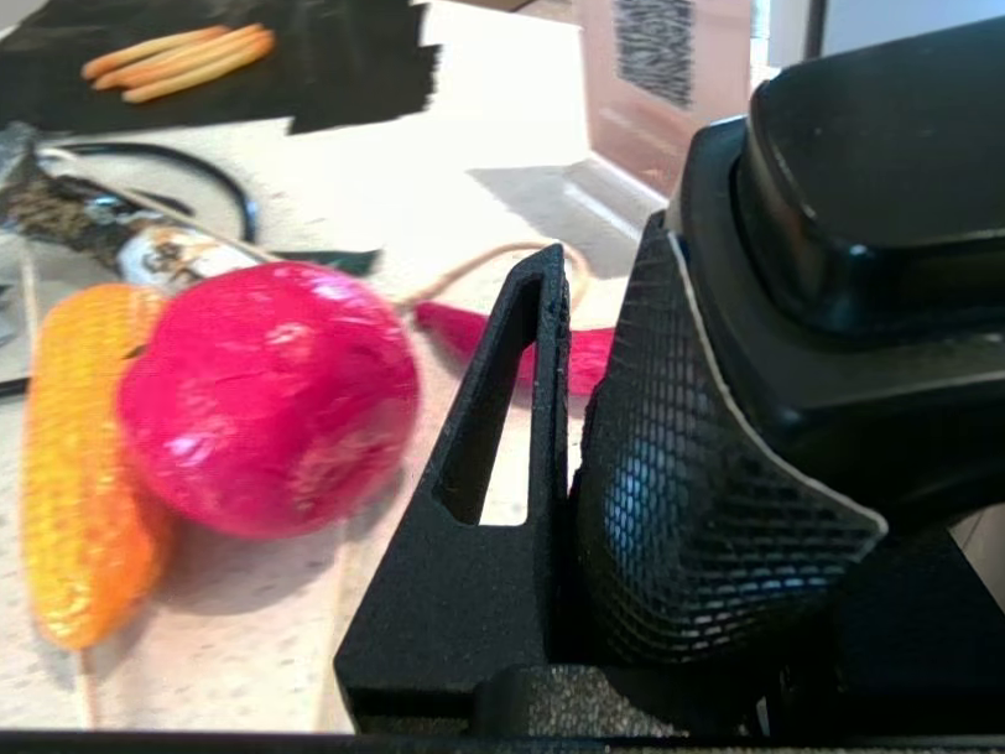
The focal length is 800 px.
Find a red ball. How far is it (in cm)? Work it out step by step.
Location: (271, 378)
Edges: (131, 443), (413, 359)
Apparent size = √((413 - 131)² + (443 - 359)²) = 294 px
Actual size ≈ 7.6 cm
Distance from the camera = focal length · actual size / apparent size = 800 · 7.6 / 294 = 20.7 cm
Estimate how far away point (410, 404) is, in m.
0.237
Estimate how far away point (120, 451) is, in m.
0.230
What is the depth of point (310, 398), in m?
0.206
